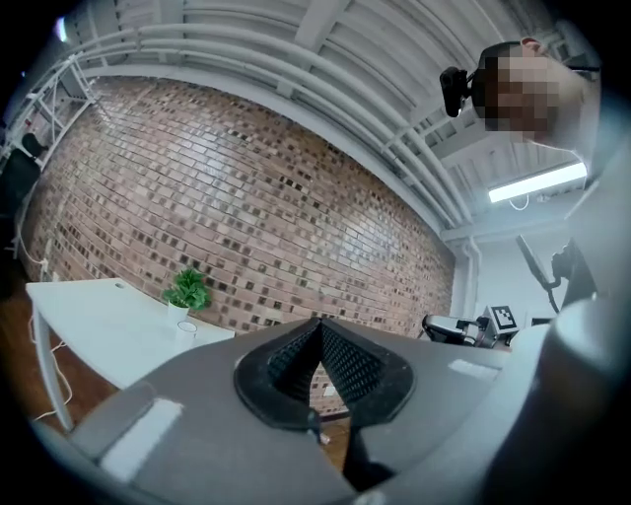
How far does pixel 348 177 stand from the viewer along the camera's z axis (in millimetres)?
1233

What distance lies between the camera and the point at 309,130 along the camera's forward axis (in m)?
1.120

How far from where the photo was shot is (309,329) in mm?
91

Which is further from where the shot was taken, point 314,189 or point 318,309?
point 314,189

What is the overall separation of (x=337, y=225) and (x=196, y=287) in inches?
38.73

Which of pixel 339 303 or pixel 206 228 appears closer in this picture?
pixel 206 228

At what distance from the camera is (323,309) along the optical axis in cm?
99.8

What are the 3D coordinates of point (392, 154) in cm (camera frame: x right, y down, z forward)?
(73.3, -92.3, 121.7)

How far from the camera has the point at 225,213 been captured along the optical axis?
0.796 metres

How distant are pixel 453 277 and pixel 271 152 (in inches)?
127.64

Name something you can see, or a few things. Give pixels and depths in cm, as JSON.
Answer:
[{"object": "cup", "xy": [186, 327], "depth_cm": 42.4}]

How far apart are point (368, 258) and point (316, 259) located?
1.561 feet

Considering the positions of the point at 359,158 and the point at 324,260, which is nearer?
the point at 324,260

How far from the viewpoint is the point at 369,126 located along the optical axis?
3.986ft

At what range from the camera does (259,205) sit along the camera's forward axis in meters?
0.890

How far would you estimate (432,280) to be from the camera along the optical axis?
1703mm

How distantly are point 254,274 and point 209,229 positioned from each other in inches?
14.91

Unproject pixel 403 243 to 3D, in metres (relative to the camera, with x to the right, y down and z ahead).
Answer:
(0.923, -0.062, 1.465)
